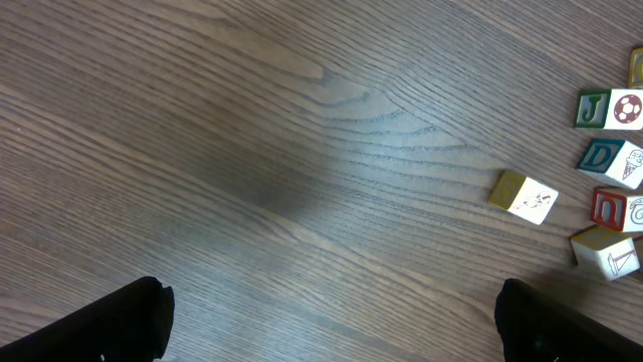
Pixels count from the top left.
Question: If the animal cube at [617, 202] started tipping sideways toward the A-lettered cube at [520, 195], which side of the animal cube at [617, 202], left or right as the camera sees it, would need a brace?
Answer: Left

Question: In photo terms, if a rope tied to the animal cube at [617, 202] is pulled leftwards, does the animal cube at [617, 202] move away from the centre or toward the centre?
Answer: Toward the centre

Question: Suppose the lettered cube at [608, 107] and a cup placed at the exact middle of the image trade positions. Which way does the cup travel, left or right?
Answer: Right

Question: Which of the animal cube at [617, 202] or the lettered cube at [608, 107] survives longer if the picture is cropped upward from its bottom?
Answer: The lettered cube

